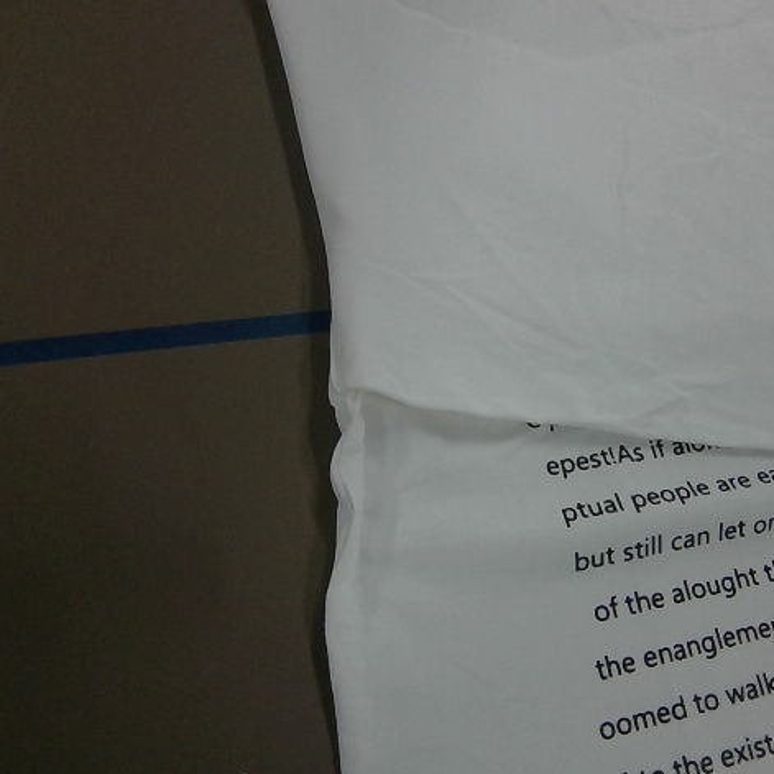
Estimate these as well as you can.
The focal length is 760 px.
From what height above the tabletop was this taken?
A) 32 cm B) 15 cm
A
